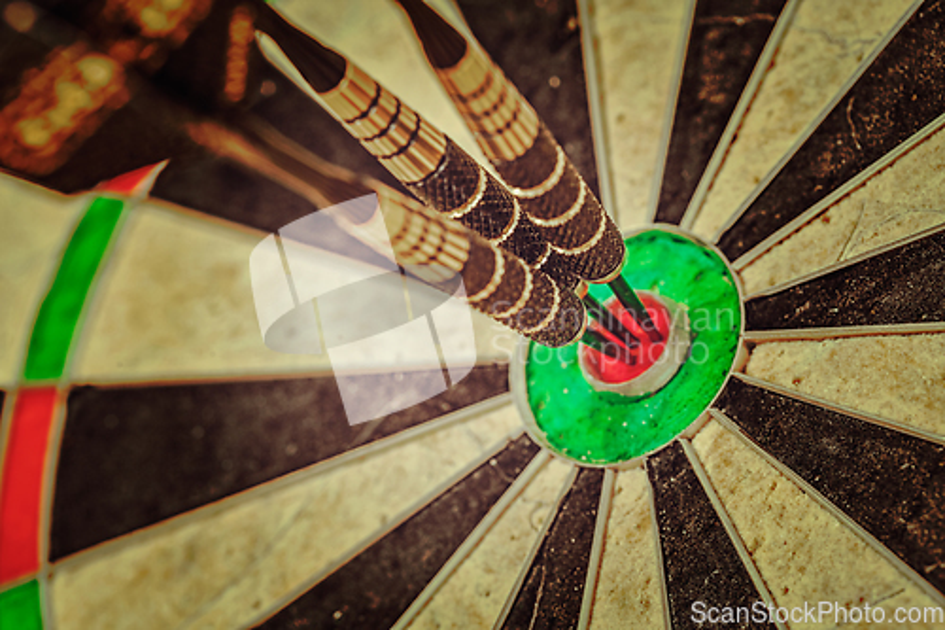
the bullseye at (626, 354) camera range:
7.4cm.
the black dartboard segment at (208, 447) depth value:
8.0cm.
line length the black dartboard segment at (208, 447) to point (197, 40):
5.8cm.
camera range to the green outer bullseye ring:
6.9cm.
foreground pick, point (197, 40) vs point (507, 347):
Point (197, 40).
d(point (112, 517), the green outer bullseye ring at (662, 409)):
7.5cm.
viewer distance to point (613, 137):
8.1cm.
